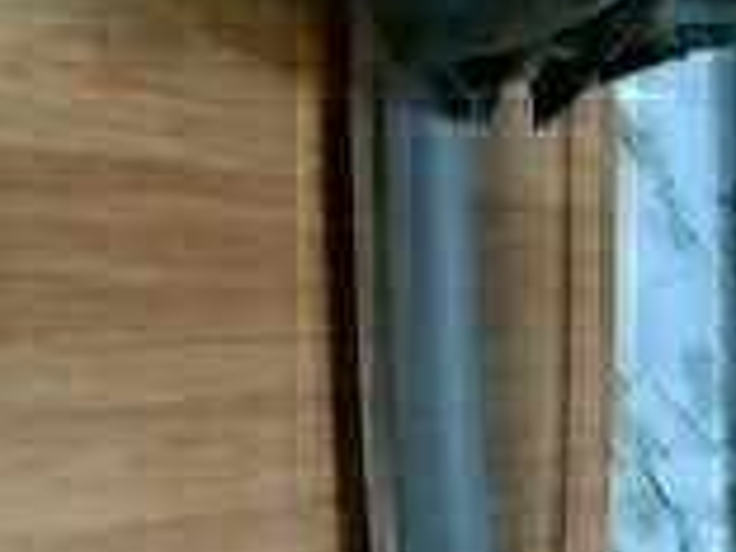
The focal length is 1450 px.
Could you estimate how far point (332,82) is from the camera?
20.3 centimeters

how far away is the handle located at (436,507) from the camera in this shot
19.1 centimeters

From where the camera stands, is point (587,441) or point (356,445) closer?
point (356,445)

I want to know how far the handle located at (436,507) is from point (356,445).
1.6 centimeters

